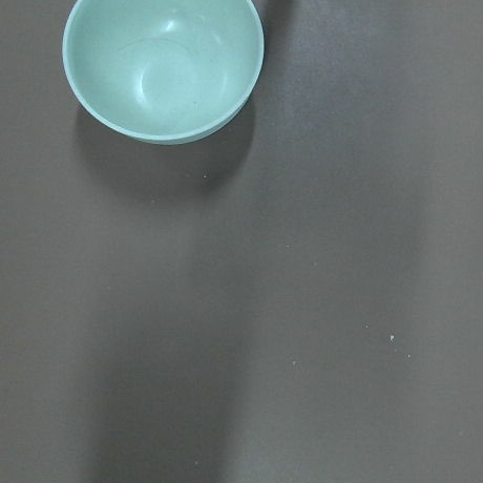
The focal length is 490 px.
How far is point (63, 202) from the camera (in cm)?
36.3
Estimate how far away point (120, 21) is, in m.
0.360
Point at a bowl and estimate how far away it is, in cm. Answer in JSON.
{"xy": [162, 58], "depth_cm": 37.9}
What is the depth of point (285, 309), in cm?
35.3
